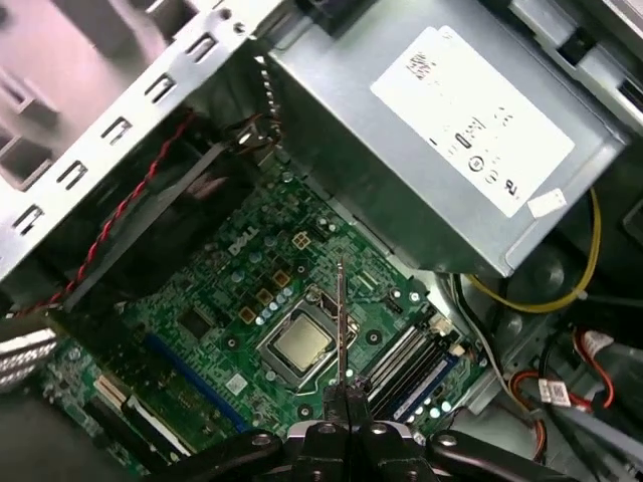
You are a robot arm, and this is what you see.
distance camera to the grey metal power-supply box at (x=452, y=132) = 0.164 meters
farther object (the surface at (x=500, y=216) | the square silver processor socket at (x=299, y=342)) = the square silver processor socket at (x=299, y=342)
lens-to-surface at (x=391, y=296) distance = 0.301 meters
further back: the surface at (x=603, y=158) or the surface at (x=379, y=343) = the surface at (x=379, y=343)
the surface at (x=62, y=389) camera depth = 0.291 meters
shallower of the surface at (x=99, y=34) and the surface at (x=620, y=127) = the surface at (x=620, y=127)
